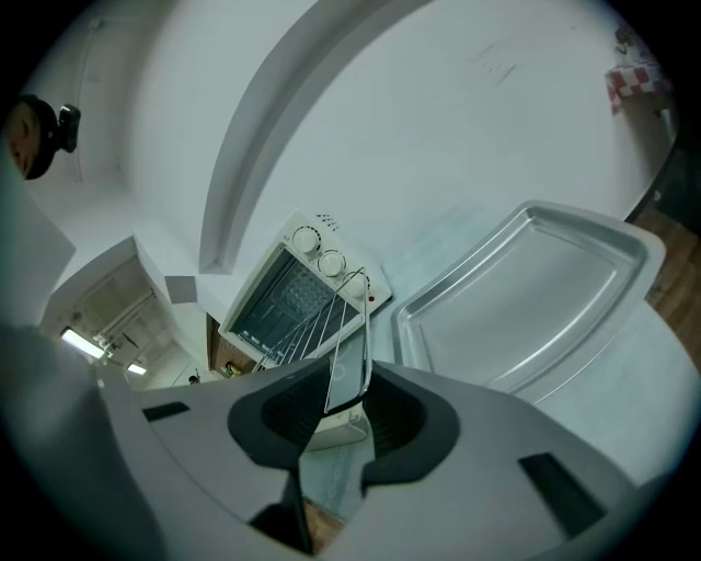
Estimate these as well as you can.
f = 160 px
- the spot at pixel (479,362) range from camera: 0.13 meters
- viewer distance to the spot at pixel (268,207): 0.66 meters
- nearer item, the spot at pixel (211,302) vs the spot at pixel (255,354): the spot at pixel (255,354)
